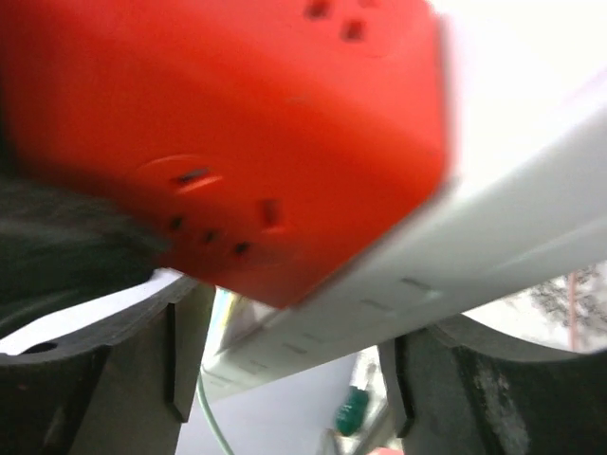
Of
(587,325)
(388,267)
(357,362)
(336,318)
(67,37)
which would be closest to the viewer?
(67,37)

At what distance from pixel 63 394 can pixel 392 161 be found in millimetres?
63

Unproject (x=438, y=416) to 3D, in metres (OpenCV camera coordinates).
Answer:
(0.029, 0.041, 0.080)

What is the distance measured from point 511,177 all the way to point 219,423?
65.9 centimetres

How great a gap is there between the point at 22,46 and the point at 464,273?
0.222ft

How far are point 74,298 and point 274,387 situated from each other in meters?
0.584

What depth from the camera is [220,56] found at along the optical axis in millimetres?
40

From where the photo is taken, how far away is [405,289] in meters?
0.068

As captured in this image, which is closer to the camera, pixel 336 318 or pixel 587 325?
pixel 336 318

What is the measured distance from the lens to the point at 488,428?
6.3cm

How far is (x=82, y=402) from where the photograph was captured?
0.065 metres

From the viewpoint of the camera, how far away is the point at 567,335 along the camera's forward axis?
8.23 inches

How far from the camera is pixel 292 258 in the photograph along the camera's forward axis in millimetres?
64

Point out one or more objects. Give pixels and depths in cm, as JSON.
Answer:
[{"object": "red socket", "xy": [228, 133], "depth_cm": 4.6}]

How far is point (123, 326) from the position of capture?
3.48 inches

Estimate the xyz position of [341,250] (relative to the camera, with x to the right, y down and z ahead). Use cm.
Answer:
(0.6, 0.4, 6.2)

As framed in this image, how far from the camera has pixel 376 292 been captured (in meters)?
0.070

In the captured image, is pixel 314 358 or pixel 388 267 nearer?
pixel 388 267
